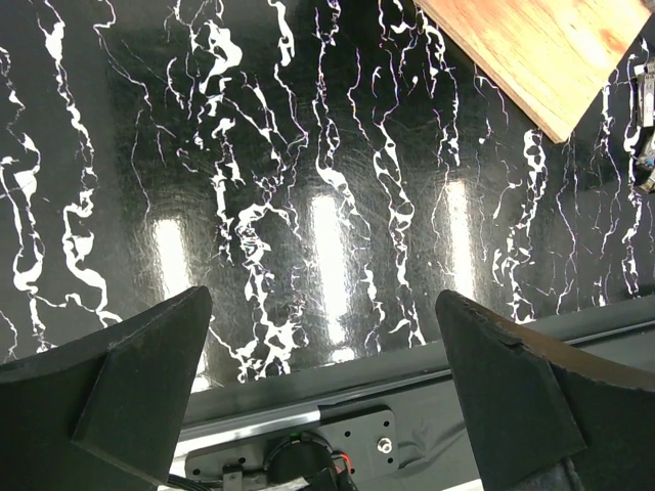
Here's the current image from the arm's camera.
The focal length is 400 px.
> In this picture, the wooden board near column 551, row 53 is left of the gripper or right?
right
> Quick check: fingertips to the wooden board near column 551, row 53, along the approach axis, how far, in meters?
0.322 meters
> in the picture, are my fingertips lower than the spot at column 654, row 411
no
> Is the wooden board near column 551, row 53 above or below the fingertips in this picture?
above
